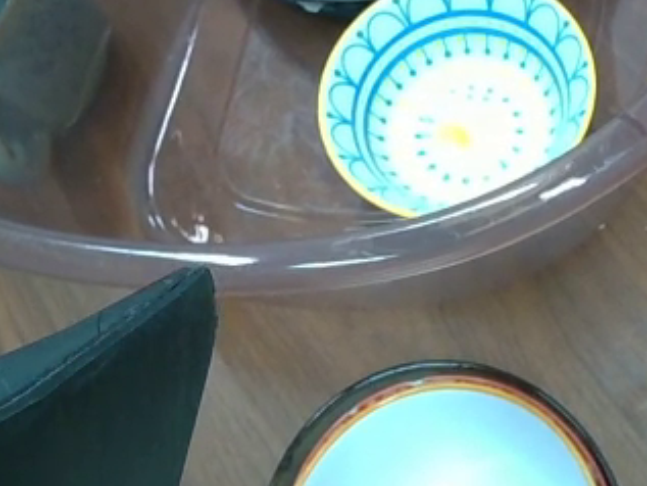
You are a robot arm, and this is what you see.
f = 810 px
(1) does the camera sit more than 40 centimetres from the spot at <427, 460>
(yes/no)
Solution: No.
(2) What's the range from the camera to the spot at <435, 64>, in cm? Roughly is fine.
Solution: 39 centimetres.
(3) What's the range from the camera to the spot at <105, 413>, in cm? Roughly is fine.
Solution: 11 centimetres.
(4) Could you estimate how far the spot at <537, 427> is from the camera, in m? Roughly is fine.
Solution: 0.27 metres.
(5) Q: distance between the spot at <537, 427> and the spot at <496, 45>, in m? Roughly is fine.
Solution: 0.19 metres.
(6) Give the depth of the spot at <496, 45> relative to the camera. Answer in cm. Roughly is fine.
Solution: 37 centimetres.
